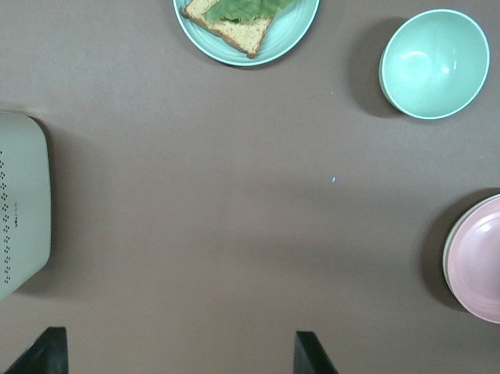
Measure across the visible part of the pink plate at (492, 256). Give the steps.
Physical size ≈ 17.9 cm
Edge pixels: (482, 201), (482, 318)
Size in pixels = 318 - 201 = 117 px
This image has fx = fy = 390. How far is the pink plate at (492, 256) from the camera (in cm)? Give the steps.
Distance = focal length × physical size / size in pixels = 390 × 17.9 / 117 = 59.7 cm
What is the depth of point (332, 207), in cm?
58.6
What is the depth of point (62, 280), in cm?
62.8
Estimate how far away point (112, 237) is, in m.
0.610
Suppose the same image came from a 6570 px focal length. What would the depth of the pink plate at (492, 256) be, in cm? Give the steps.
Distance = focal length × physical size / size in pixels = 6570 × 17.9 / 117 = 1005.2 cm
